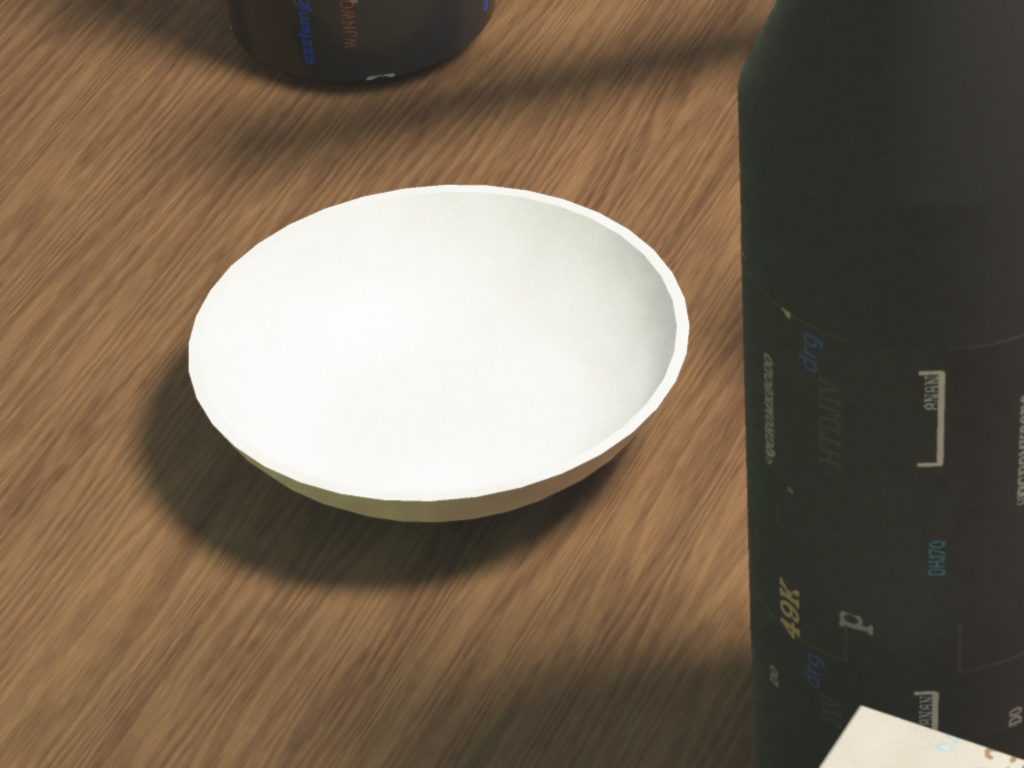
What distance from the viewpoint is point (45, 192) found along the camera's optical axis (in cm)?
104.0

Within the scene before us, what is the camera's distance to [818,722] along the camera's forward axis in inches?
31.70

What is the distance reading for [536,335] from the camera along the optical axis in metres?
0.967

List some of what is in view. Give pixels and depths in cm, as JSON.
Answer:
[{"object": "bowl", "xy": [439, 350], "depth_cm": 96.8}]

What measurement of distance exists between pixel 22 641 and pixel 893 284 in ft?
0.907

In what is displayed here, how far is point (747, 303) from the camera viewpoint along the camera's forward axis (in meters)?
0.757

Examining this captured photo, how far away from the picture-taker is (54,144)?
3.469 ft

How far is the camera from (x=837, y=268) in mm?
721

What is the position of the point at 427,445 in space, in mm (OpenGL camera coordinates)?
(-22, -16, -939)

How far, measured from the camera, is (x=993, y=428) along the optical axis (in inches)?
29.19

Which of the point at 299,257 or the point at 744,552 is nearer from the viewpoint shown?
the point at 744,552

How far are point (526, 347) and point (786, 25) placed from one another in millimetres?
263

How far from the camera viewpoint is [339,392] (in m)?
0.957

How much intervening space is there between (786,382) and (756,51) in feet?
0.227

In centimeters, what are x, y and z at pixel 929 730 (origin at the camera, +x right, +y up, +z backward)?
(8.7, -7.2, -76.5)

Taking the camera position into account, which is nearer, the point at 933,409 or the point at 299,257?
the point at 933,409

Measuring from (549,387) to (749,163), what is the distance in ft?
0.756

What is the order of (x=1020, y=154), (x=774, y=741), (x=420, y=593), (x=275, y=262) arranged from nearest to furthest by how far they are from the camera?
(x=1020, y=154) < (x=774, y=741) < (x=420, y=593) < (x=275, y=262)
